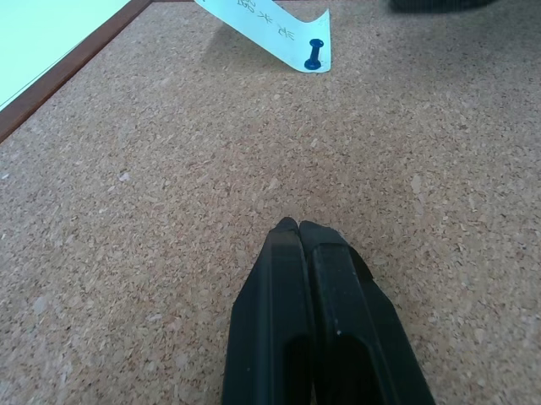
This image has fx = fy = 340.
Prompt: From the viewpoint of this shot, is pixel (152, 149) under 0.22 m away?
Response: yes

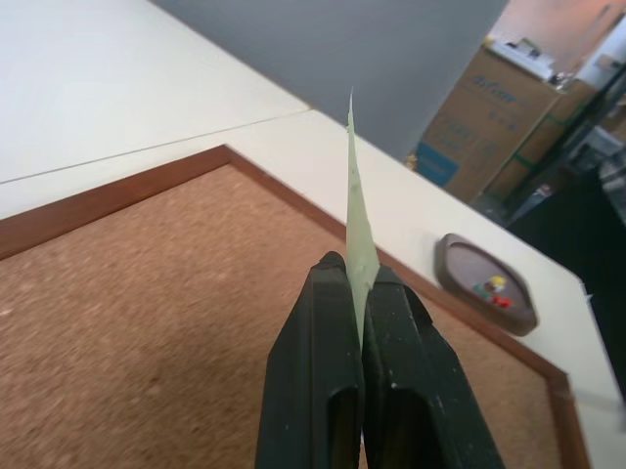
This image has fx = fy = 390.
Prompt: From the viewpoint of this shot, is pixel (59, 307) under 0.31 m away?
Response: yes

